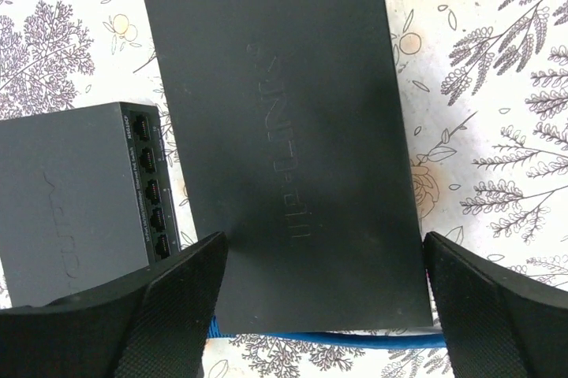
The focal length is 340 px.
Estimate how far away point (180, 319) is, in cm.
9.9
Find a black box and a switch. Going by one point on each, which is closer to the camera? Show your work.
Black box: pixel (288, 157), depth ≈ 13.9 cm
Switch: pixel (67, 205), depth ≈ 17.1 cm
Compare the depths: 13.9 < 17.1
Closer: black box
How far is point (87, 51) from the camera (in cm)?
18.3
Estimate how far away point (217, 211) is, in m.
0.151
